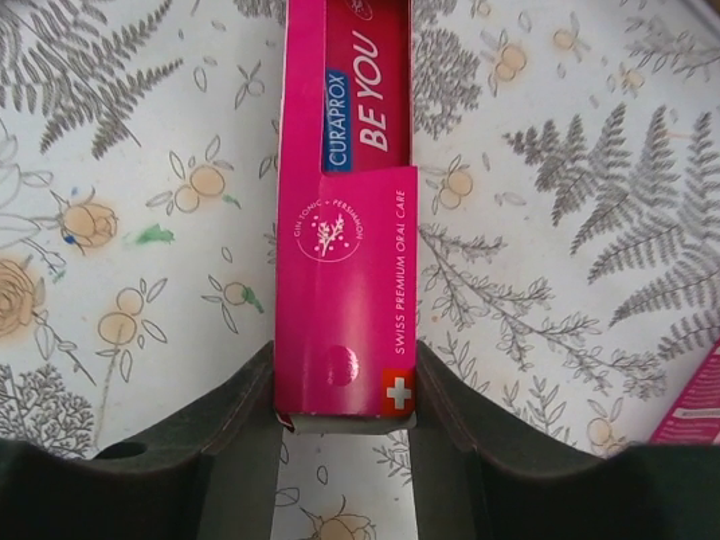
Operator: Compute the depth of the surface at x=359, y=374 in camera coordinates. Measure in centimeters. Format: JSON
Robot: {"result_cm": 12.0}
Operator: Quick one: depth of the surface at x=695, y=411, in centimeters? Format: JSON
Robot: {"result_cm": 18.3}
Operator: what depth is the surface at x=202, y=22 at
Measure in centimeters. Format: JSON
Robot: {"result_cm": 20.6}
